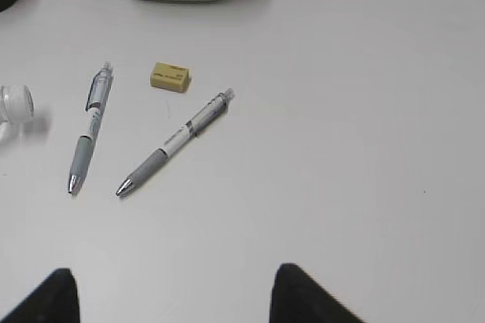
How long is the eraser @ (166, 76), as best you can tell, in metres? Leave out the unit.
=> 0.035
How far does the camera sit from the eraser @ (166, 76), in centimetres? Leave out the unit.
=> 43.3
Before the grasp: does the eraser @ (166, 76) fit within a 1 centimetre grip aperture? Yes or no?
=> no
